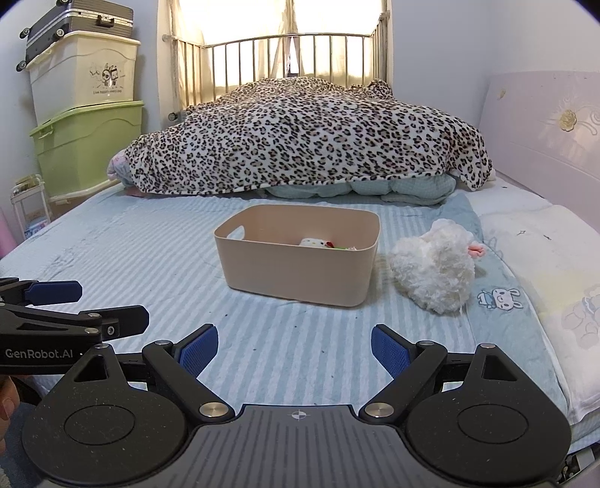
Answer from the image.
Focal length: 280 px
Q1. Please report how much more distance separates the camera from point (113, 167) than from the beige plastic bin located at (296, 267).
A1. 57.3 cm

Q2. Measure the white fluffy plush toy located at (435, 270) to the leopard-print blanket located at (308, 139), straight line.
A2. 62.8 cm

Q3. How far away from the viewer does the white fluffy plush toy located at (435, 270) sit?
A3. 43.2 cm

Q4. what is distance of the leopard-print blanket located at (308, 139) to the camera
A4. 85.6 cm

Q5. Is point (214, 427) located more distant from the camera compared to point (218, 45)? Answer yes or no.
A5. no

